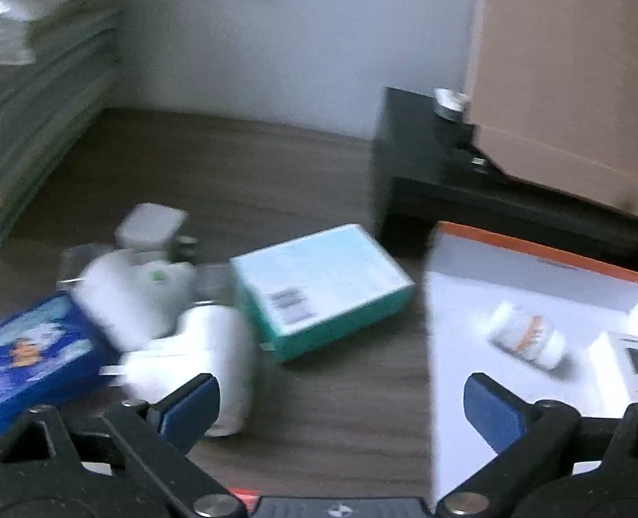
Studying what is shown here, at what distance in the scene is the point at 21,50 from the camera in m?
0.168

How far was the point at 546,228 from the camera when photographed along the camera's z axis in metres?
0.301

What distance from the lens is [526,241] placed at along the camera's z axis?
0.987 ft

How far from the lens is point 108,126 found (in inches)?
17.23

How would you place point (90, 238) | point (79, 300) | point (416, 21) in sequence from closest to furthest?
point (79, 300), point (90, 238), point (416, 21)

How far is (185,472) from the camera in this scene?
0.070 m

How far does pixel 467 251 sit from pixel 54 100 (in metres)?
0.392

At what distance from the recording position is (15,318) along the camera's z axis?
20.4 centimetres

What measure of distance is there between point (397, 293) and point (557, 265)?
14.9cm

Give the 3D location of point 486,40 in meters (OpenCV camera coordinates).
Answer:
(0.135, -0.182, 0.297)

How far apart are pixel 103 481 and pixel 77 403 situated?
18.2cm

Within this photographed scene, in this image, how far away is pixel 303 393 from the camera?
0.239 meters

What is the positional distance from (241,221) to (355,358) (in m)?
0.152

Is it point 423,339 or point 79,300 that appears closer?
point 79,300

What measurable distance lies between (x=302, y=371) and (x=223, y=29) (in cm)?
38.1

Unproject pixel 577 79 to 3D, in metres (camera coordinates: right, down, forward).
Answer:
(0.225, -0.162, 0.300)

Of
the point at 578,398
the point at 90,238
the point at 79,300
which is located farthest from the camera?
the point at 90,238

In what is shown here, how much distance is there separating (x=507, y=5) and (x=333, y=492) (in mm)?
385

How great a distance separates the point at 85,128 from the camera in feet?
1.393

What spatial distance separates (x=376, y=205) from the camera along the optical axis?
1.158 ft

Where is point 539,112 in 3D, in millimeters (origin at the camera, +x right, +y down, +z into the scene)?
(182, -125, 306)

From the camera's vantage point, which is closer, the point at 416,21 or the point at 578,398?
the point at 578,398

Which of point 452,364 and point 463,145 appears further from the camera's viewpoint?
point 463,145
